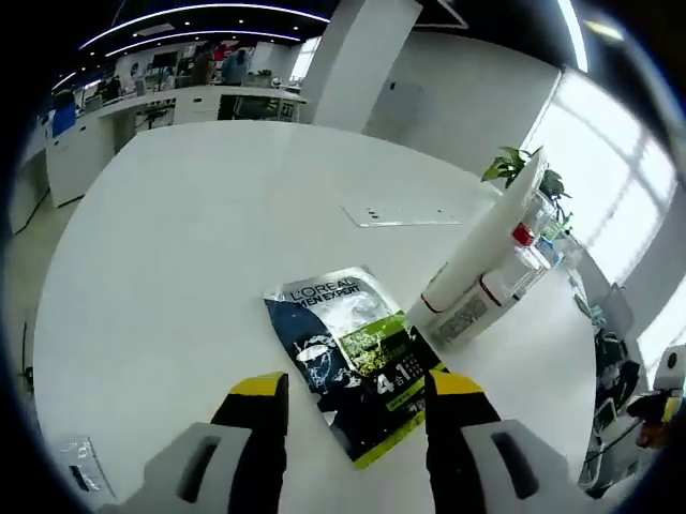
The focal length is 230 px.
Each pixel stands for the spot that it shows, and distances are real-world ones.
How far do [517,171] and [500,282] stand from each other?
0.918 m

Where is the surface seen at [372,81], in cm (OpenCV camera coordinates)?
(21.0, -208.7, 183.6)

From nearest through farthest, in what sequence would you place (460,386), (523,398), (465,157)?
(460,386), (523,398), (465,157)

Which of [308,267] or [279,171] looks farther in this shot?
[279,171]

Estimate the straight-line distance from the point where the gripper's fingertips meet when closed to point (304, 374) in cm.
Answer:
4.2

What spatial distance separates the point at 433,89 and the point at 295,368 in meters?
3.186

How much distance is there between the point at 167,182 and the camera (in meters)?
0.233

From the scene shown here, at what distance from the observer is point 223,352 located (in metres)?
0.136

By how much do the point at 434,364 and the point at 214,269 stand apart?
21.5 centimetres

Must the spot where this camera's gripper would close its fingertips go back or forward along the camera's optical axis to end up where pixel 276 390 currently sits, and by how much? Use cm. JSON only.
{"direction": "back", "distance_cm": 3.8}

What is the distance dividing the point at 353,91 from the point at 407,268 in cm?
250.7

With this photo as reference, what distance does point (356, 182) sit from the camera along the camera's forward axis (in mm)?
409

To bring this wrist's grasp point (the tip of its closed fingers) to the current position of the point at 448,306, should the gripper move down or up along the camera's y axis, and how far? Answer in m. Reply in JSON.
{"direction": "up", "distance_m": 0.021}

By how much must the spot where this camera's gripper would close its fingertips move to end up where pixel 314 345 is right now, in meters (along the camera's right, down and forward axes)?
(-0.026, 0.004, 0.036)

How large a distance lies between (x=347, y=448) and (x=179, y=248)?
226 millimetres

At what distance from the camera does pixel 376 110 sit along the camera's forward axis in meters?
2.718

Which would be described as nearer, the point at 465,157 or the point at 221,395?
the point at 221,395

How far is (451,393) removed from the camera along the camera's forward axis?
0.272 feet

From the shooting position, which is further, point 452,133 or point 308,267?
point 452,133

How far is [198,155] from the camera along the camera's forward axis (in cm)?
30.9

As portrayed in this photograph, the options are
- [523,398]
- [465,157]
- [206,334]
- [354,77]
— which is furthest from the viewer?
[465,157]

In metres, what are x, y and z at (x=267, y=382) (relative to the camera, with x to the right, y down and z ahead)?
(-0.040, 0.051, 0.090)

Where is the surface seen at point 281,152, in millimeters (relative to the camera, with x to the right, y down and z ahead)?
(-150, -248, 409)

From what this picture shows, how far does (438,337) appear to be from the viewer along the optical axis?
19.6cm

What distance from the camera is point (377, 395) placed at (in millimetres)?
147

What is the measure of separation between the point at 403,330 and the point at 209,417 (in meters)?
0.172

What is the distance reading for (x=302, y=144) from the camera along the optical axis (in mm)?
491
